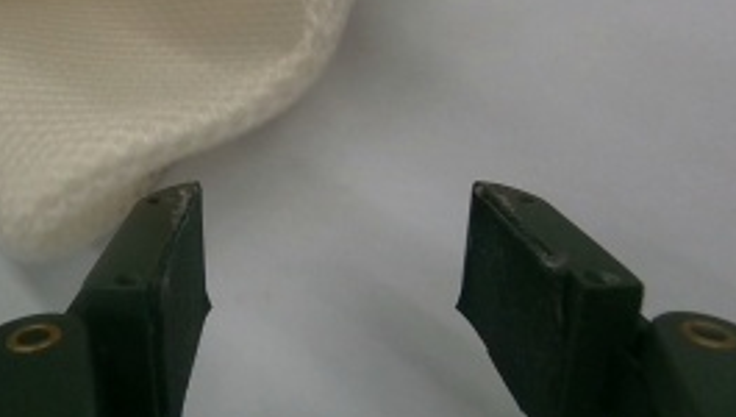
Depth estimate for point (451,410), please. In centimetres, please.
13.5 cm.
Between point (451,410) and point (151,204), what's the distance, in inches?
3.2 in.
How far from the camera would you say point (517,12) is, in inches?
7.3 in.
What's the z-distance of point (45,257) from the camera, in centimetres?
13.5 cm.
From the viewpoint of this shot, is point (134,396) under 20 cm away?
Yes.
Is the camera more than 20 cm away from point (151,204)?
No.
